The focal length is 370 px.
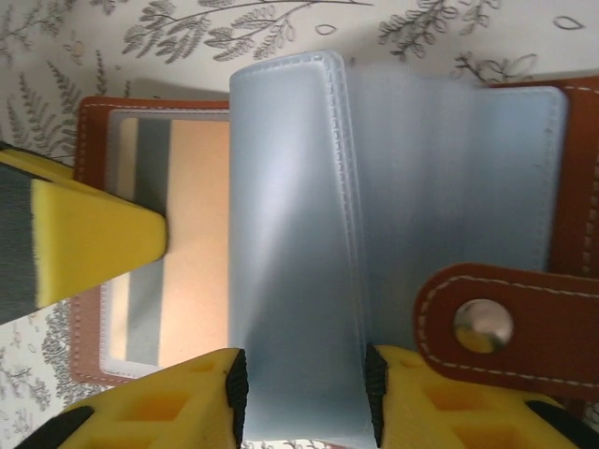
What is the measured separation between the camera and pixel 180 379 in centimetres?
7.2

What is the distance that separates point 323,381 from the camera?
0.094m

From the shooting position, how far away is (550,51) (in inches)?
3.23

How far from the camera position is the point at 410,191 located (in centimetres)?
9.0

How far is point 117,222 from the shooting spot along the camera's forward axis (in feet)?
0.362

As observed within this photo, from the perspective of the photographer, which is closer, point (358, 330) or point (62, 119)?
point (358, 330)

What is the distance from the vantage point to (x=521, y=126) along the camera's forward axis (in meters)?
0.081

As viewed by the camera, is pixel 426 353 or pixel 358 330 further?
pixel 358 330

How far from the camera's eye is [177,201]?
123 millimetres

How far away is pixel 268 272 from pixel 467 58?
2.90 inches

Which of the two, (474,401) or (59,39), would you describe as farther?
(59,39)

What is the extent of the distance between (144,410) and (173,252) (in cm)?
6.4

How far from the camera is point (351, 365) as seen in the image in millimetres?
92

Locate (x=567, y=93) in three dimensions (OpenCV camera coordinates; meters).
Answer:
(0.057, -0.028, 0.077)

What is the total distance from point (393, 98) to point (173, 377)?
0.263 ft

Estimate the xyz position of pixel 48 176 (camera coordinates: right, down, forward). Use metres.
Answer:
(-0.075, -0.014, 0.107)

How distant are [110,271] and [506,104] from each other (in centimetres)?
11.6
